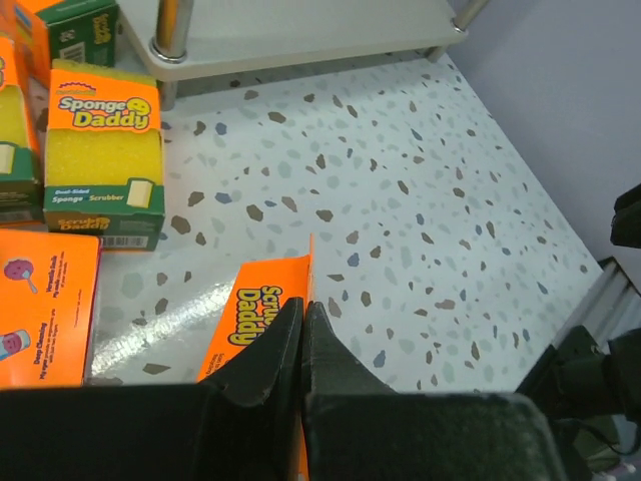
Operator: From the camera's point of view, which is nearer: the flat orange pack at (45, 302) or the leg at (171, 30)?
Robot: The flat orange pack
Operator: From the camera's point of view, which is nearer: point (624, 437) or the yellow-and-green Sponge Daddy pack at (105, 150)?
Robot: The yellow-and-green Sponge Daddy pack at (105, 150)
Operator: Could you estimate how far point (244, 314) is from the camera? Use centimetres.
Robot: Roughly 16.7 cm
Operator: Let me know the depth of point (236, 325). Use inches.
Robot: Roughly 6.4 in
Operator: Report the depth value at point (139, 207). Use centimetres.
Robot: Roughly 26.2 cm
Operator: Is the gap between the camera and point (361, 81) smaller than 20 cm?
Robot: No
